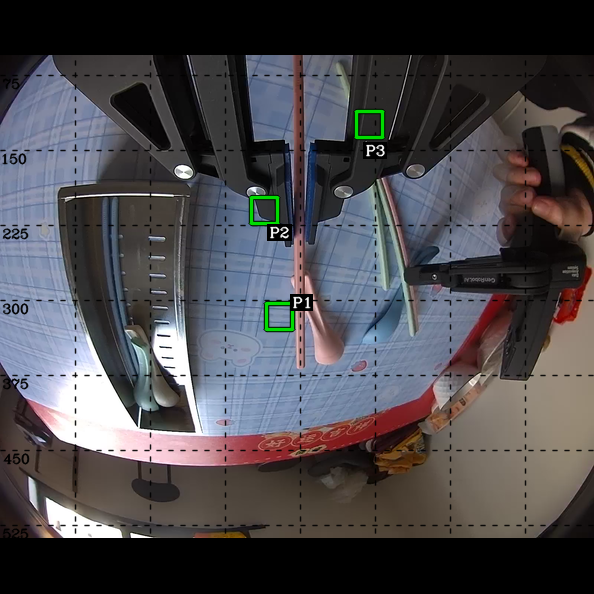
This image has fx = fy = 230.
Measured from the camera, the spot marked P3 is 4.5 centimeters away.
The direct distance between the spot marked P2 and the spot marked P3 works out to 5.8 centimeters.
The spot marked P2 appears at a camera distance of 9.2 centimeters.
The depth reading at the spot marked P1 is 22.0 centimeters.
